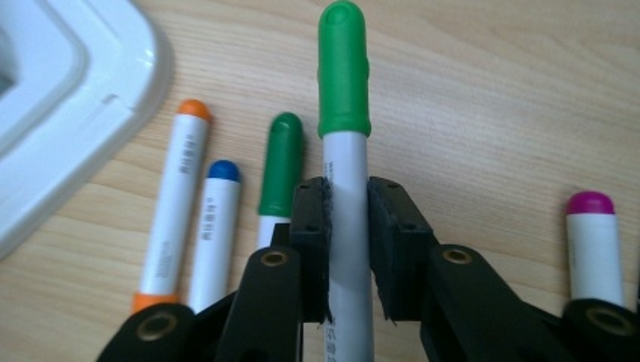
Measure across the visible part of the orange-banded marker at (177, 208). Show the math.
Real span ~ 1.4 cm
Edge pixels: (158, 204), (190, 211)
Apparent span = sqrt((190 - 158)**2 + (211 - 204)**2) = 33 px
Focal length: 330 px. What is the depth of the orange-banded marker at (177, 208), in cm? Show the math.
Depth = focal length * real span / apparent span = 330 * 1.4 / 33 = 14.0 cm
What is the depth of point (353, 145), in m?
0.10
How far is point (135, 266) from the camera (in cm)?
15.5
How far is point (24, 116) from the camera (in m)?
0.17
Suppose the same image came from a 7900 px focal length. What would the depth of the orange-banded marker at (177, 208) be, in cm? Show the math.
Depth = focal length * real span / apparent span = 7900 * 1.4 / 33 = 335.2 cm
